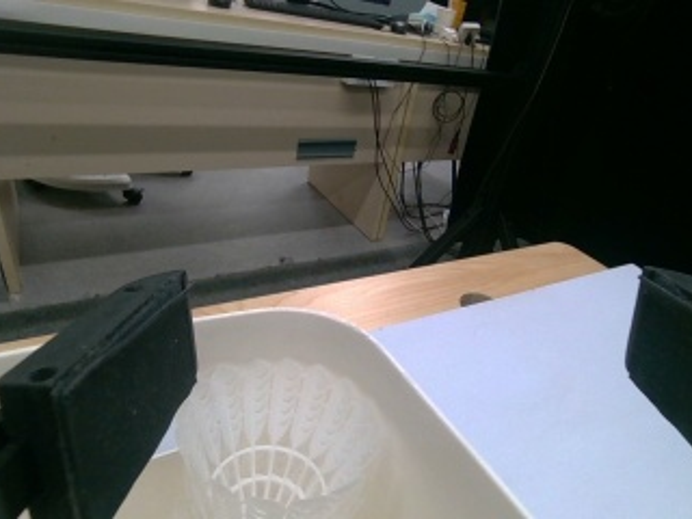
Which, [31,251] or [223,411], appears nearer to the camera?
[223,411]

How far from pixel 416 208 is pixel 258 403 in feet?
5.972

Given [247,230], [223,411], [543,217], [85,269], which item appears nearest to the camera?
[223,411]

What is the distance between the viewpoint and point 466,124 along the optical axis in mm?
1749

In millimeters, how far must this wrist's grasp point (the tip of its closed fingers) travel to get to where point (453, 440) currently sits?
54

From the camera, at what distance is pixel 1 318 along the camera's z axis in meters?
1.183

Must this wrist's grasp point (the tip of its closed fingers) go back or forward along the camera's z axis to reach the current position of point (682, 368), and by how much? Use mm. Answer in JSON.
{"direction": "back", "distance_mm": 34}

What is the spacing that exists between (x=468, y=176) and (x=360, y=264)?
0.482 meters

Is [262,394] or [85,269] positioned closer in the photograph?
[262,394]

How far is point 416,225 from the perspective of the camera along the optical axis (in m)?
1.951

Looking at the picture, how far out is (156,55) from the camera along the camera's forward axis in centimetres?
86.6

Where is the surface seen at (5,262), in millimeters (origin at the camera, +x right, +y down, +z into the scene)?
(-864, 8, 1205)

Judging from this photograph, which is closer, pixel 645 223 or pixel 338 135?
pixel 645 223

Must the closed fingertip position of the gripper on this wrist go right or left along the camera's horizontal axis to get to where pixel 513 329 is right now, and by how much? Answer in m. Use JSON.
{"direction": "right", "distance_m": 0.147}

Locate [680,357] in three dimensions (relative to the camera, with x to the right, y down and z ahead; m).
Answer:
(0.058, 0.017, 0.078)

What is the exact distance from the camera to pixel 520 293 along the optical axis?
501mm

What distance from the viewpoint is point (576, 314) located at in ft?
1.581

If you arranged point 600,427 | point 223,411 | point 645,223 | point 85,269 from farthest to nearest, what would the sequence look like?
point 85,269, point 645,223, point 600,427, point 223,411

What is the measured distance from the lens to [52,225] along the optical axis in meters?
1.562

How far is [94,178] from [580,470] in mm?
1735

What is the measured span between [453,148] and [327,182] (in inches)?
22.40

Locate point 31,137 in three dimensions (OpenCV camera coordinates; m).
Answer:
(-0.745, -0.290, 1.123)

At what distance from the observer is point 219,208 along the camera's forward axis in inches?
72.93

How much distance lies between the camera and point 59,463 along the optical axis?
5.8 centimetres

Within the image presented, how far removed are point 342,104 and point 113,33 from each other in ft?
2.390

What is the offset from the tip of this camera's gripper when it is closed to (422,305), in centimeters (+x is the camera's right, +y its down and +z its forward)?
(6.6, 4.2, 37.3)

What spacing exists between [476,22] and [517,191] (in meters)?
0.691
